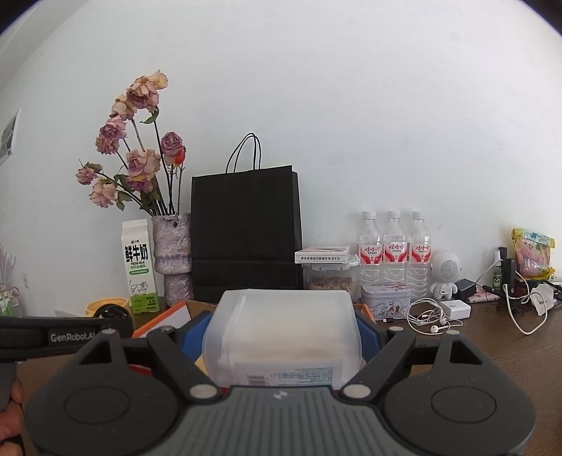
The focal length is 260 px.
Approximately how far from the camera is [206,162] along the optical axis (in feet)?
2.218

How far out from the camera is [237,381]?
4.24 inches

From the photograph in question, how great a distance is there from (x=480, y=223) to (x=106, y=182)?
0.976 meters

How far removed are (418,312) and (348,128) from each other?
472 millimetres

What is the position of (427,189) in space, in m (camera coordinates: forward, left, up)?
(0.580, -0.371, 0.163)

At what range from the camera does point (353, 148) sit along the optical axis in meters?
0.602

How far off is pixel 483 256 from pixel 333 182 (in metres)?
0.474

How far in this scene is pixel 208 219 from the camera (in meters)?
0.586

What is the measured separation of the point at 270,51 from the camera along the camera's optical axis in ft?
1.955

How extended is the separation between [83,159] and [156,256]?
24.90 inches

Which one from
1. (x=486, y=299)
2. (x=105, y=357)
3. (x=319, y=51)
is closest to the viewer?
(x=105, y=357)

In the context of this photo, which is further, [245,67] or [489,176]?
[245,67]

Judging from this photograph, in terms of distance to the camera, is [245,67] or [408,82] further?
[245,67]

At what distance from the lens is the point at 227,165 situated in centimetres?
66.5

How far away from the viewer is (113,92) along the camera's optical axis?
27.80 inches

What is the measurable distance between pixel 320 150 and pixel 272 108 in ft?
0.588

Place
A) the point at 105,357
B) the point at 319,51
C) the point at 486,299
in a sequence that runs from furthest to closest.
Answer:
the point at 319,51
the point at 486,299
the point at 105,357

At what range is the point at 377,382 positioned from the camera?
0.060 m

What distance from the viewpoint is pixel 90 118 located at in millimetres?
741

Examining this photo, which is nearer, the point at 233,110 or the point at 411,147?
the point at 411,147

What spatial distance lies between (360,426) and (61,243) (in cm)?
127.4

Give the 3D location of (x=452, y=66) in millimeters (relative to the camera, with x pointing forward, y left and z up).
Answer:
(502, -513, 562)

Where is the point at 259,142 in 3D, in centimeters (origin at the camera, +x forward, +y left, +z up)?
(61.0, 5.5, 27.5)
